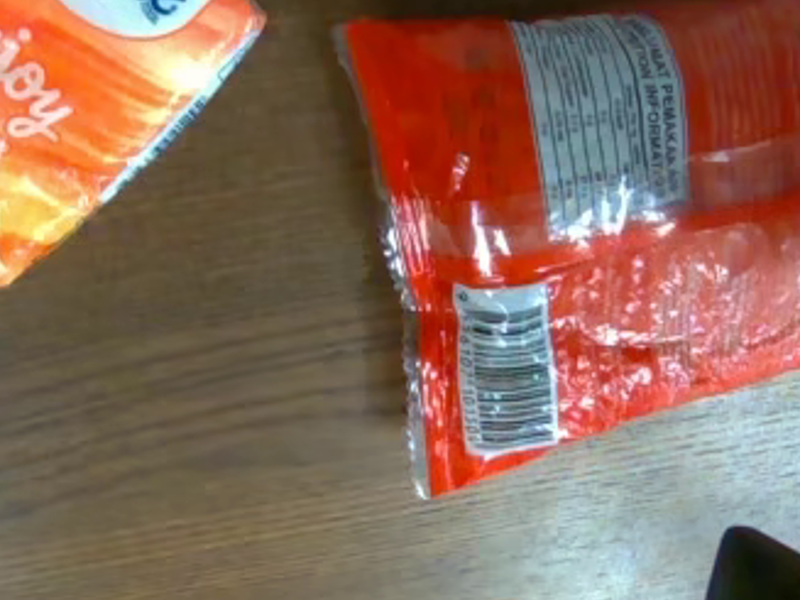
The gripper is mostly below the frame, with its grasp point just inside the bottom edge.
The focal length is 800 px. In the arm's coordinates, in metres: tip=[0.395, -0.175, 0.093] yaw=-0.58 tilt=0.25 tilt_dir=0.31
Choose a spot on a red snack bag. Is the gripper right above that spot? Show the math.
Red snack bag: at (656, 162)
Spot straight below the gripper: (254, 327)
Error right in the image ~ 0.082 m
Error up in the image ~ 0.042 m
Image right, in the arm's axes = (cos(yaw), sin(yaw)) = (cos(-0.58), sin(-0.58)) = (0.836, -0.548)
Image up, in the arm's axes = (-sin(yaw), cos(yaw)) = (0.548, 0.836)
Move = error right * image right + error up * image up = 0.082 * (0.836, -0.548) + 0.042 * (0.548, 0.836) = (0.092, -0.010) m
New position = tip + move = (0.395, -0.175) + (0.092, -0.010) = (0.487, -0.185) m
Distance to move = sqrt(0.092**2 + (-0.010)**2) = 0.093 m
Lined up (within 0.02 m)? 0.093 >= 0.02, so no
